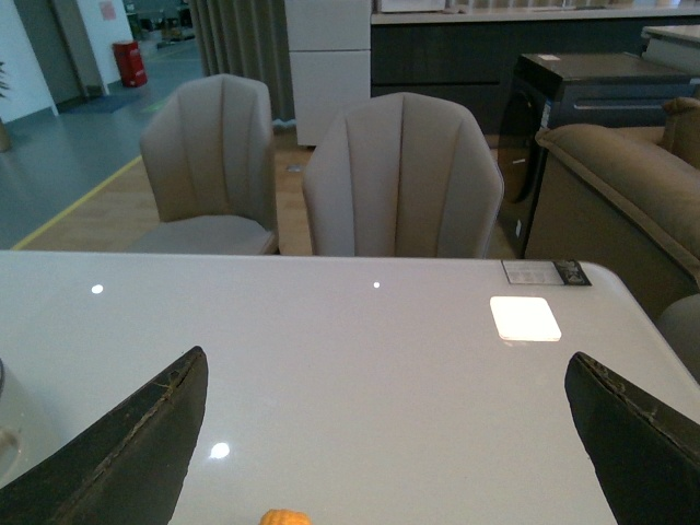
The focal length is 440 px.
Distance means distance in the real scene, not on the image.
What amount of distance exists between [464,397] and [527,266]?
14.39 inches

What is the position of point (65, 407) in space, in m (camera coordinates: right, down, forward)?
(-0.350, 0.171, 0.528)

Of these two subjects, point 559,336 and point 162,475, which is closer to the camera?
point 162,475

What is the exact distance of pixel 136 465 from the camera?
0.072 metres

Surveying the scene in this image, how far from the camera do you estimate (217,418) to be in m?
0.519

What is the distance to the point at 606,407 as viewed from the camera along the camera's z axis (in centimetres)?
8.5

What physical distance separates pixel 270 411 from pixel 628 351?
0.499 meters

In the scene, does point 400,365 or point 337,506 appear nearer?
point 337,506

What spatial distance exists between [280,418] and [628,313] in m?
0.558

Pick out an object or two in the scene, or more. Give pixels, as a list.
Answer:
- corn (284,517)

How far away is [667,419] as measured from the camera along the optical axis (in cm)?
7.6

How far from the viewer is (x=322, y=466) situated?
46.5cm

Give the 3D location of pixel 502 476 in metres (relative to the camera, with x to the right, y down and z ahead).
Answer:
(0.160, 0.219, 0.454)

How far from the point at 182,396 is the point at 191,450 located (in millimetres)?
15

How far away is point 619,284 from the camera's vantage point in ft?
2.470

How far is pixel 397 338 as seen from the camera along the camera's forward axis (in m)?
0.638

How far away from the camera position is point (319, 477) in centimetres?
45.4
